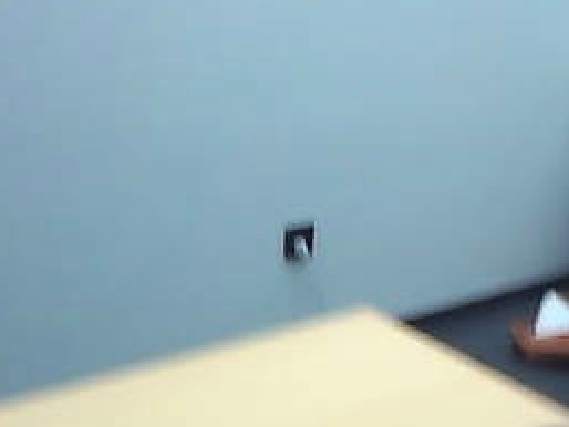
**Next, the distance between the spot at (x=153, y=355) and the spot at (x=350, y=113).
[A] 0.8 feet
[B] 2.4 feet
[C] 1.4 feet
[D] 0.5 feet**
[B] 2.4 feet

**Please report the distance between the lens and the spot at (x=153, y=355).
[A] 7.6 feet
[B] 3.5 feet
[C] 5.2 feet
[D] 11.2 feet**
[A] 7.6 feet

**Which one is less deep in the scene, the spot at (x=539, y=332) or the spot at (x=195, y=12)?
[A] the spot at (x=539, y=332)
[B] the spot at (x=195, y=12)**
[B] the spot at (x=195, y=12)

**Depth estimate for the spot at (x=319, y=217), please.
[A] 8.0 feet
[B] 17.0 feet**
[A] 8.0 feet

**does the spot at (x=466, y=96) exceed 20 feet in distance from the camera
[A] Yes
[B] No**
[B] No

